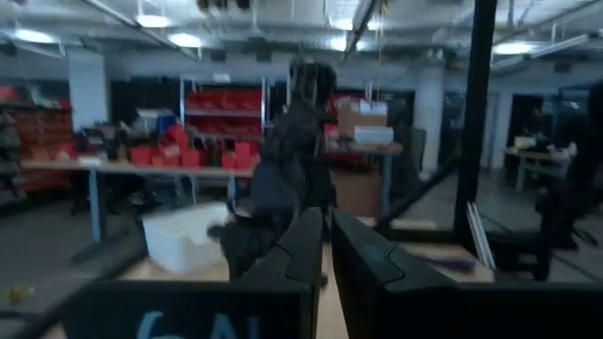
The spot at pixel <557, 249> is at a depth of 0.76 metres.
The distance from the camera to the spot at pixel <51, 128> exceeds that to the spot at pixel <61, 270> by 1.69 metres.
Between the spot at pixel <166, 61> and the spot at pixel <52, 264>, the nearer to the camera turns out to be the spot at pixel <52, 264>.
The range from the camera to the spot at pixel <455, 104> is 5.05 metres.
